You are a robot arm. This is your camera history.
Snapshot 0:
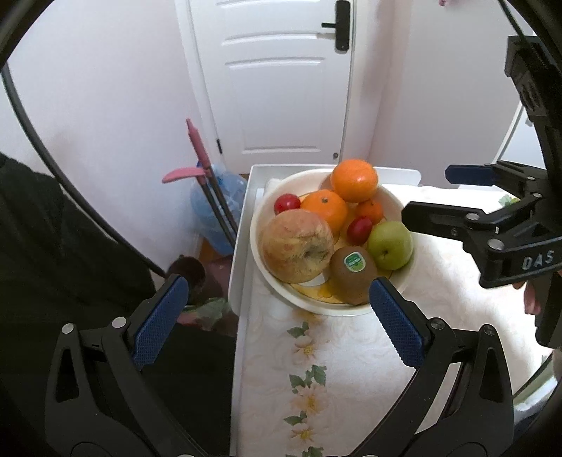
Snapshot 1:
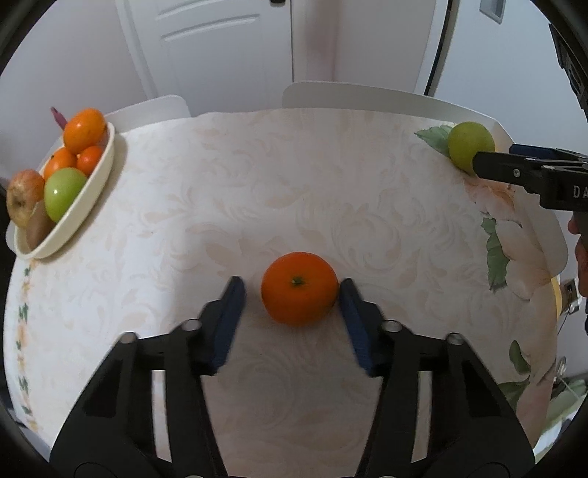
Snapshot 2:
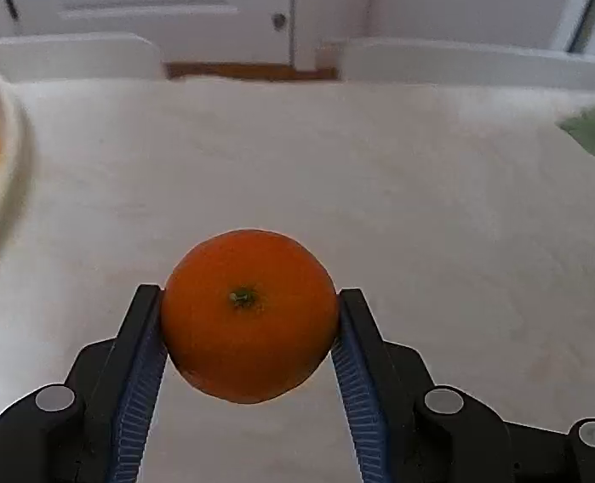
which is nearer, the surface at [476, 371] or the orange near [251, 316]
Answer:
The orange near [251, 316].
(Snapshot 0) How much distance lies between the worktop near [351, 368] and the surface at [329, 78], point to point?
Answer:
1110 millimeters.
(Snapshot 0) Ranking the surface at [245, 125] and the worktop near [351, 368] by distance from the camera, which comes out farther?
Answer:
The surface at [245, 125].
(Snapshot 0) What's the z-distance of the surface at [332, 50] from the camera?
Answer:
766 millimeters.
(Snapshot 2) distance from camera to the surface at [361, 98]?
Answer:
289 millimeters.
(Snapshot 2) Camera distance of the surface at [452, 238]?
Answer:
248 millimeters.
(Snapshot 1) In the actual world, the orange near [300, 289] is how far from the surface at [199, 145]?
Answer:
164 millimeters.
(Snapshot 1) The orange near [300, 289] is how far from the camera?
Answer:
96 millimeters.
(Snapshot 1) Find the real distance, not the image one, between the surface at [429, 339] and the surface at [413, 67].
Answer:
325 millimeters.
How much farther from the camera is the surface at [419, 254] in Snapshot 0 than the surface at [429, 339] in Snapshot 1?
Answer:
169 millimeters.
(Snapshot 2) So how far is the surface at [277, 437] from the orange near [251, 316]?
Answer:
119 millimeters.
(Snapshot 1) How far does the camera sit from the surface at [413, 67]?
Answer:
222 millimeters.
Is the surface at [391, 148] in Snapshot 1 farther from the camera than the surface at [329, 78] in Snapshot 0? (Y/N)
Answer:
N.
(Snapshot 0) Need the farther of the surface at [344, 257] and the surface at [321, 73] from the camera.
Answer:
The surface at [321, 73].
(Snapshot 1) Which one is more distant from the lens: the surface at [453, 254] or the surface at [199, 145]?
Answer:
The surface at [199, 145].
